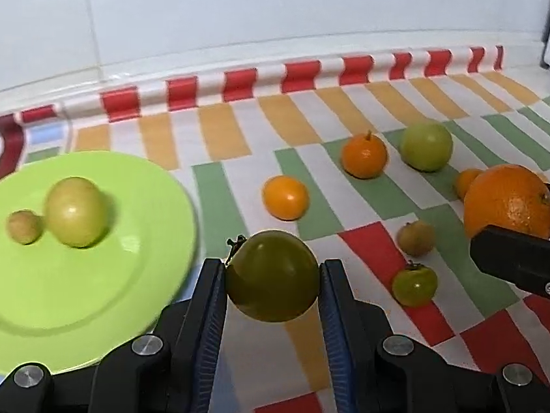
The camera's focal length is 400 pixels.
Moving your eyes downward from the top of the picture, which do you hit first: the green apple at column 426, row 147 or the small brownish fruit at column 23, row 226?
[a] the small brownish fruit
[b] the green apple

b

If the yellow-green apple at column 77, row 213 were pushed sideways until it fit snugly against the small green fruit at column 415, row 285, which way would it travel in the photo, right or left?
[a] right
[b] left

a

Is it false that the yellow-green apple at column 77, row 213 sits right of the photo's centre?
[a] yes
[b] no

a

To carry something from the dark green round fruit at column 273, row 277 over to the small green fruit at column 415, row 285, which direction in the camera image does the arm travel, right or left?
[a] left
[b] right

b

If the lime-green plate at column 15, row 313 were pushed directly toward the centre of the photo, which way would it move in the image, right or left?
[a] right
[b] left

a

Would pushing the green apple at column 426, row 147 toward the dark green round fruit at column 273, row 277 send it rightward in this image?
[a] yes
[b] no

b

